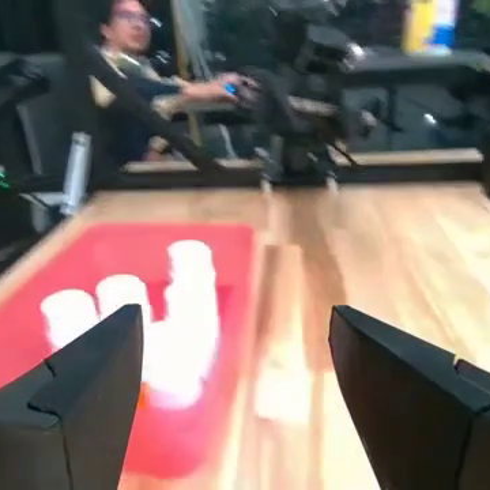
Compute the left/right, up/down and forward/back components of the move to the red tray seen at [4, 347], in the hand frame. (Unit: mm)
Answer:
166 mm left, 142 mm down, 200 mm forward.
